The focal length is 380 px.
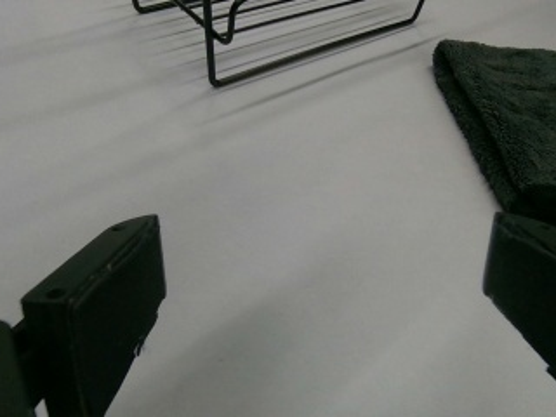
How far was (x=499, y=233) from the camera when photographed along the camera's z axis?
0.09 m

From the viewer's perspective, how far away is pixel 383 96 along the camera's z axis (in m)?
0.25

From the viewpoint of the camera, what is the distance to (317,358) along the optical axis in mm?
139

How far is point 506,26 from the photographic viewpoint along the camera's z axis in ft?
1.09

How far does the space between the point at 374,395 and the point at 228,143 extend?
0.14 metres

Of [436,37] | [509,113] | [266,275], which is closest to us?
[266,275]

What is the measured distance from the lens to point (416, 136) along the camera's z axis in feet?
0.73

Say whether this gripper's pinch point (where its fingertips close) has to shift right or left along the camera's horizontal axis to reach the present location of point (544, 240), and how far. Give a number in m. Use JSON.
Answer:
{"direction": "right", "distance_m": 0.045}

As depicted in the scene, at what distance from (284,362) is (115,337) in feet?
0.27

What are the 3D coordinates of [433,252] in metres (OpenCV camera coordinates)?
(0.072, 0.021, 0.173)

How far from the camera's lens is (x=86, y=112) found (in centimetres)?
21.0

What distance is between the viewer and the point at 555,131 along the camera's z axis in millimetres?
214

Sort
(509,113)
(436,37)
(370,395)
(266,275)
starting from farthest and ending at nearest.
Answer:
(436,37), (509,113), (266,275), (370,395)

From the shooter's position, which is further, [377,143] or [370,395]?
[377,143]

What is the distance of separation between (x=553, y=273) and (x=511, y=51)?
259 mm

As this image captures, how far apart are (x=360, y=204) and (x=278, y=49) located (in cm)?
14.4

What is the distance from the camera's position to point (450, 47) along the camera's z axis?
25.7 centimetres

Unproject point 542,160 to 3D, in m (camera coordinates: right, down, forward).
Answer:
(0.140, -0.025, 0.195)

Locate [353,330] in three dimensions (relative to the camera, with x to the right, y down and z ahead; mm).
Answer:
(30, 48, 147)

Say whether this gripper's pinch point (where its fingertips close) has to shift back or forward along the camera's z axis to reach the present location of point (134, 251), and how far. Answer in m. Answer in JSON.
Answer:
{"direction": "back", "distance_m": 0.036}

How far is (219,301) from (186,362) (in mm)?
25

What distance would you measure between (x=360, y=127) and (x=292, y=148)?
0.05m

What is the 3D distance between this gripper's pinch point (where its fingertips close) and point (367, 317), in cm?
5.7

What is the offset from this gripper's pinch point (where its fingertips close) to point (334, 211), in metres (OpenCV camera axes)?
(0.016, -0.006, 0.070)

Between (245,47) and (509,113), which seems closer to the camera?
(509,113)

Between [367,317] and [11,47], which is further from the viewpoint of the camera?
[11,47]

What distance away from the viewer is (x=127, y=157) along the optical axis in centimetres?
19.2
